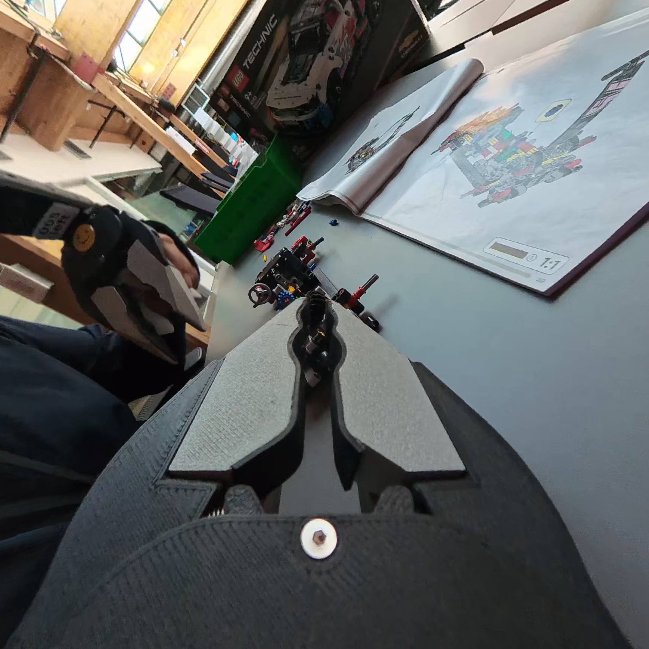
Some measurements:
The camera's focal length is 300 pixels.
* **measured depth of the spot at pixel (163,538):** 2 in
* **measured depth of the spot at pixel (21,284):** 35 in
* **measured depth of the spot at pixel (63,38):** 154 in
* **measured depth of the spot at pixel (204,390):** 3 in
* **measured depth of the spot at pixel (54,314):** 133 in
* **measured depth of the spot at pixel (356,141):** 22 in
